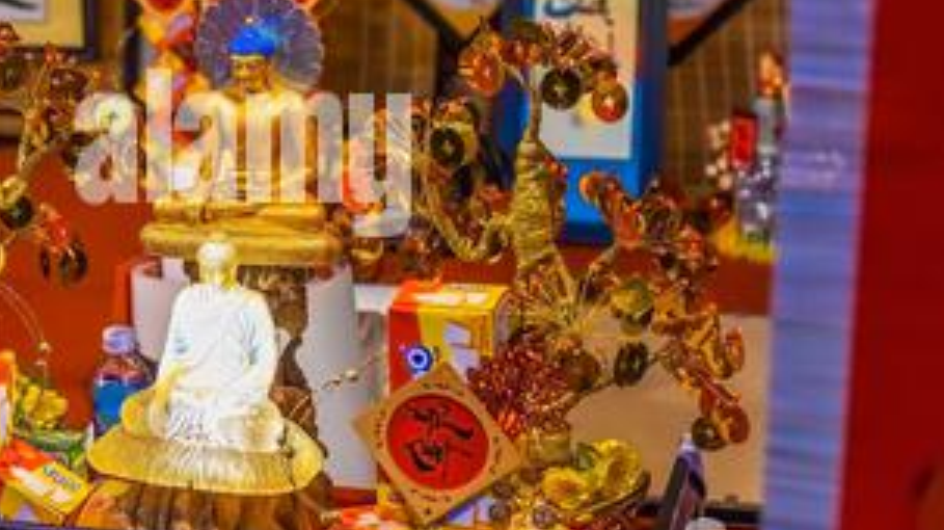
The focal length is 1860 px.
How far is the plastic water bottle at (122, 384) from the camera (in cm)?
256.6
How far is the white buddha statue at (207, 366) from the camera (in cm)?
197.9
